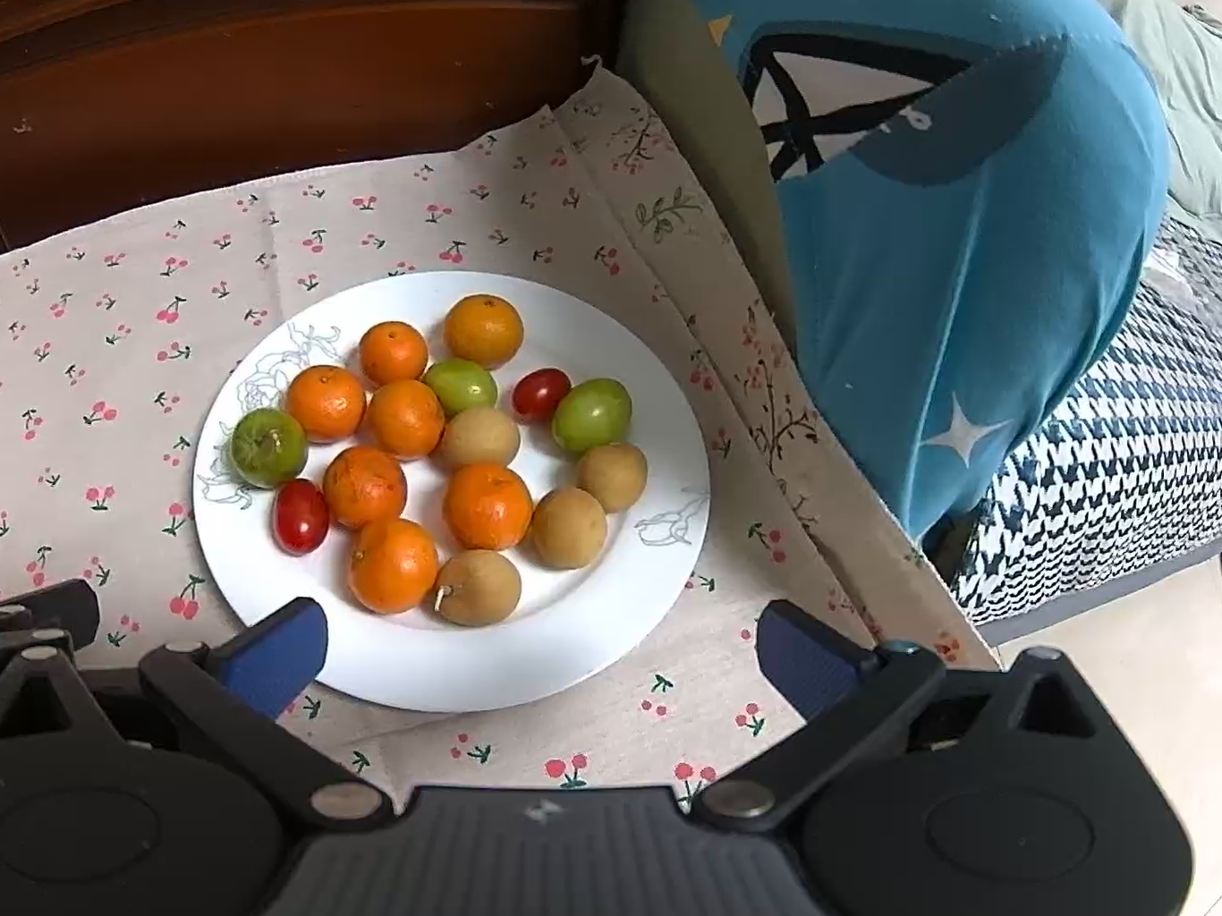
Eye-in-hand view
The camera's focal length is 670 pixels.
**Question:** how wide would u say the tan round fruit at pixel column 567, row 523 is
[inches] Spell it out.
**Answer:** one inch

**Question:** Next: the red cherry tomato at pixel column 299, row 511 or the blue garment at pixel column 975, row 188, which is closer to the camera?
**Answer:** the blue garment

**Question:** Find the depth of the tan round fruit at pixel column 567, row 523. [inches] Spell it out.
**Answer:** nine inches

